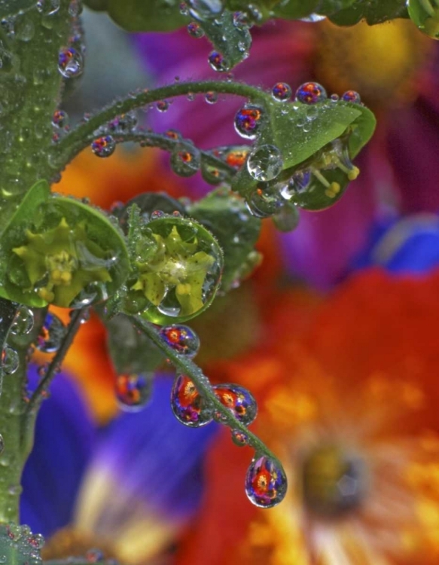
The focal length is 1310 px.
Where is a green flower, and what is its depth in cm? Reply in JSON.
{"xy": [62, 262], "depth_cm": 5.3}
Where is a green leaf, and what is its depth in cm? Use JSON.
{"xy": [230, 232], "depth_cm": 7.2}
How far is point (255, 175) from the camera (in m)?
0.056
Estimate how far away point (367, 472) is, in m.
0.140
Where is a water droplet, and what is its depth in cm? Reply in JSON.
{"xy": [265, 482], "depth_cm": 6.0}
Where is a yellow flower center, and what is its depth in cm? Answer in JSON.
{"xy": [372, 60], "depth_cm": 15.5}
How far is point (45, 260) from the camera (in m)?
0.053
